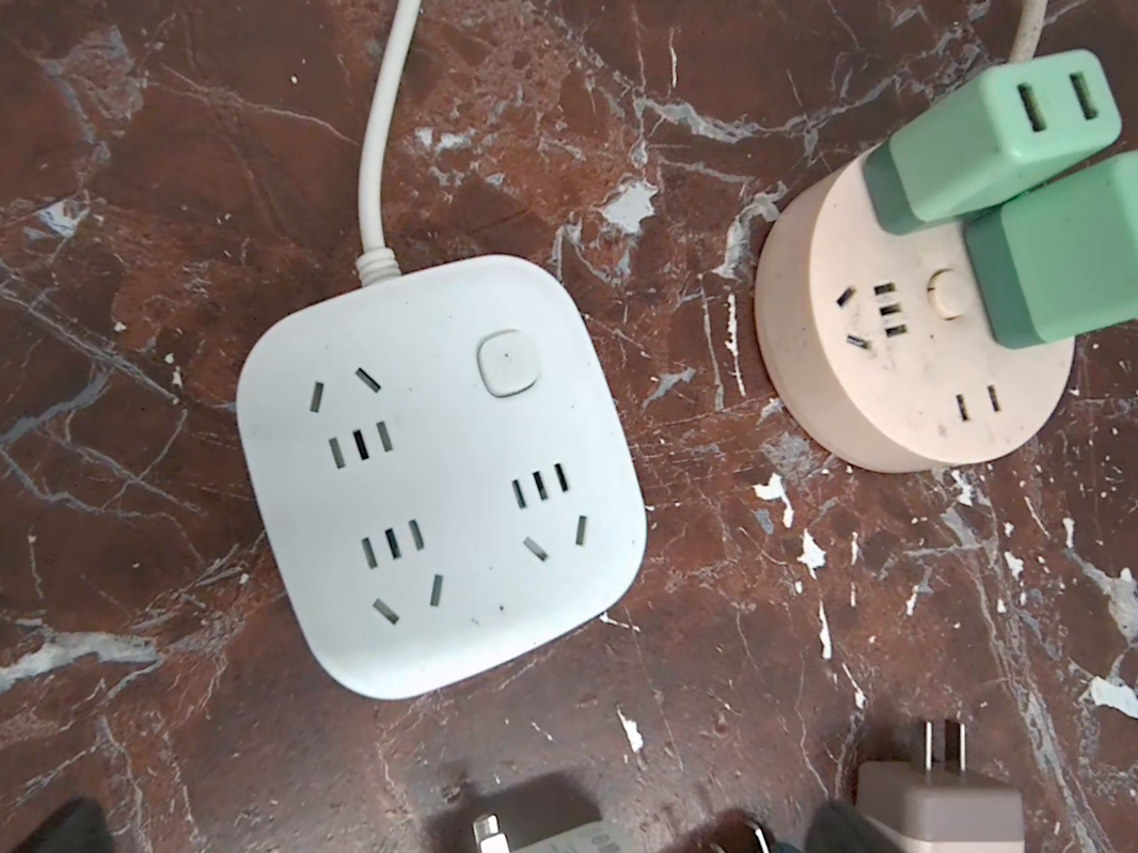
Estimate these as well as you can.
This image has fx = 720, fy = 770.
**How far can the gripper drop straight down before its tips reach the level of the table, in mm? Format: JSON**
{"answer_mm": 117}

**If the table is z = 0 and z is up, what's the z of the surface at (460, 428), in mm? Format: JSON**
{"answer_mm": 30}

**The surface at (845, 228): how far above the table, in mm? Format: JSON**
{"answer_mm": 29}

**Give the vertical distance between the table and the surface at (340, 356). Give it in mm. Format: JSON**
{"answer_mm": 30}

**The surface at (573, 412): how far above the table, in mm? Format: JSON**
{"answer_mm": 30}

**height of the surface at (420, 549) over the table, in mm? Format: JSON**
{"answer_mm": 30}

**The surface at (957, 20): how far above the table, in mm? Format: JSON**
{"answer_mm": 0}

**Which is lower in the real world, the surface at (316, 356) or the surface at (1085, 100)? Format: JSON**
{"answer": "surface at (316, 356)"}

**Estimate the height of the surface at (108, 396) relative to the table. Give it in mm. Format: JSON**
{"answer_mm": 0}

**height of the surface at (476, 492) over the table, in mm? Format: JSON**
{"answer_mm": 30}

